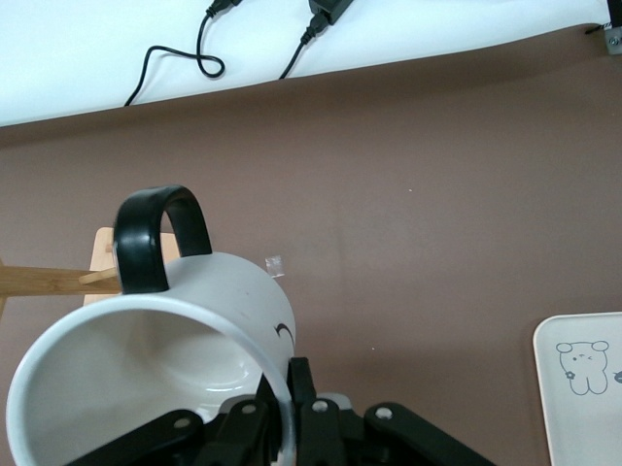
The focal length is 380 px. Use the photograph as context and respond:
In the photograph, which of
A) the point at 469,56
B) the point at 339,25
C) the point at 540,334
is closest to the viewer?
the point at 540,334

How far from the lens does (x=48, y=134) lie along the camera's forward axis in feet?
2.02

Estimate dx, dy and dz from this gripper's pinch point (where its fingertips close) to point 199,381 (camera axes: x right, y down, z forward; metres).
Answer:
(-0.053, 0.018, 0.045)

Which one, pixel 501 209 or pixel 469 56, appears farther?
pixel 469 56

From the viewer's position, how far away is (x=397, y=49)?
56.2 centimetres

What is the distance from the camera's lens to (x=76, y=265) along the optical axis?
57.6 cm

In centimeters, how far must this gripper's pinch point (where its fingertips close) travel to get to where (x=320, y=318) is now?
35.2

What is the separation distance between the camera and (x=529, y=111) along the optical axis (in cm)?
51.2

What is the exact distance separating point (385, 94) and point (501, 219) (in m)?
0.24

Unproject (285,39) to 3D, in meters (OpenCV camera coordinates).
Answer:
(-0.045, -0.312, 0.590)

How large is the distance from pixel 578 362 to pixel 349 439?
1.583ft

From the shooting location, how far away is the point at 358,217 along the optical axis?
525 mm

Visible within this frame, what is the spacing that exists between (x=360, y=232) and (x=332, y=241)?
4.0cm

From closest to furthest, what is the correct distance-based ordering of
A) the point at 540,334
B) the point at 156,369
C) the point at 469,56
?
the point at 156,369 → the point at 540,334 → the point at 469,56

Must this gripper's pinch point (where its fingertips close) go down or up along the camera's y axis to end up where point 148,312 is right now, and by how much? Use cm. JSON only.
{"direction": "up", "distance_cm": 2.3}

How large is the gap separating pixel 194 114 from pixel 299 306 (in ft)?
1.11

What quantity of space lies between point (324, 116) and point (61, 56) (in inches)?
18.87

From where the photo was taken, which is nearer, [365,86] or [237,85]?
[365,86]

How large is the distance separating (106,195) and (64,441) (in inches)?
20.53

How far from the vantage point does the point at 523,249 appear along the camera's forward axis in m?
0.49

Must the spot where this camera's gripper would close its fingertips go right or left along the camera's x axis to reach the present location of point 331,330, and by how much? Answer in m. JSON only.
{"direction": "right", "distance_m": 0.034}

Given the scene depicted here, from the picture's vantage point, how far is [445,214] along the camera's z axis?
510 millimetres

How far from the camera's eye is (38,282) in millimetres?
251

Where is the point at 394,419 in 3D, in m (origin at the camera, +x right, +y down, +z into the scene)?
(0.023, 0.053, 0.109)

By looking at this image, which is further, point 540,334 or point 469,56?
point 469,56

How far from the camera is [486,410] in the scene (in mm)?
468

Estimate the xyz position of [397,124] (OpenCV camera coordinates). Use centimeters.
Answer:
(12.0, -16.0, 53.5)
